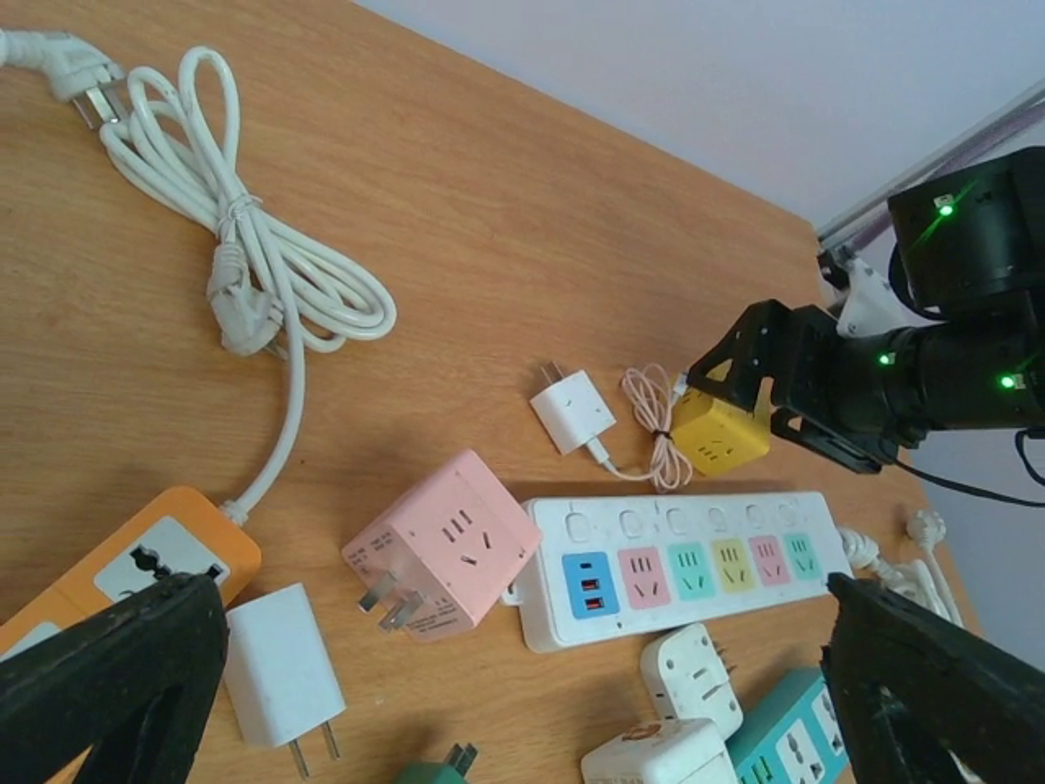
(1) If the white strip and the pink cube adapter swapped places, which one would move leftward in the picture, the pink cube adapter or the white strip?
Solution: The white strip
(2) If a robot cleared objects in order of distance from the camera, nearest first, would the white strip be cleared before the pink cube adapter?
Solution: No
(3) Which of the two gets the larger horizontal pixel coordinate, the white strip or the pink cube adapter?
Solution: The white strip
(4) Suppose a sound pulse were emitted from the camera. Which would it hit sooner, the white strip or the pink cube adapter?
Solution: The pink cube adapter
